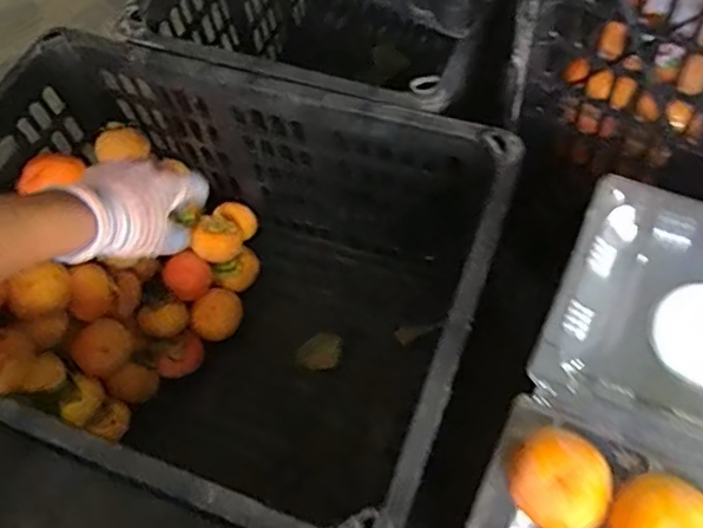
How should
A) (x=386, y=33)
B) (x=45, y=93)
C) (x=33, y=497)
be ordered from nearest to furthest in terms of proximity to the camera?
(x=45, y=93) → (x=33, y=497) → (x=386, y=33)

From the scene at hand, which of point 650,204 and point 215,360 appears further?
point 215,360

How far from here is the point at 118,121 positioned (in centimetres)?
73.9

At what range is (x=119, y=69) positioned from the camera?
0.671 m

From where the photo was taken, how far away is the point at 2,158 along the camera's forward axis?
2.179ft

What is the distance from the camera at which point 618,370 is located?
440mm

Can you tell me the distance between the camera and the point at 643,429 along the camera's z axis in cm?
43.0

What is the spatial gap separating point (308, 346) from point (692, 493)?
1.548 feet

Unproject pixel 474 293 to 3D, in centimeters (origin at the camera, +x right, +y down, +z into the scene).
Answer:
(8.9, 2.0, 49.1)

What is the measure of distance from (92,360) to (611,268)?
0.499 metres

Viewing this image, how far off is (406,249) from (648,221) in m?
0.401

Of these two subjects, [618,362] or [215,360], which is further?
[215,360]

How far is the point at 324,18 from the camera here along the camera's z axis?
1.024 m

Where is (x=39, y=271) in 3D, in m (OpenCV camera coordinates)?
(-0.280, 0.005, 0.622)

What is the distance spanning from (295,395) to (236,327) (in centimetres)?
10.2

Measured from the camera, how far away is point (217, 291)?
0.775 metres

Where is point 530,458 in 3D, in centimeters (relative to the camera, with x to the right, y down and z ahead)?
(10.4, 11.1, 40.1)

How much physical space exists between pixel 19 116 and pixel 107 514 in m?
0.423

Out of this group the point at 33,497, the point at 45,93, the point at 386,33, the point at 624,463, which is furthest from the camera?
the point at 386,33

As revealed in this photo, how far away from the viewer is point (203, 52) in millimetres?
657

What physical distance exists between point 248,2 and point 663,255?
63.0 centimetres

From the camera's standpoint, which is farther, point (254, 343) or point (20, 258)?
point (254, 343)

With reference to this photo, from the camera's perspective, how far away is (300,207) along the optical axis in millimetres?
835
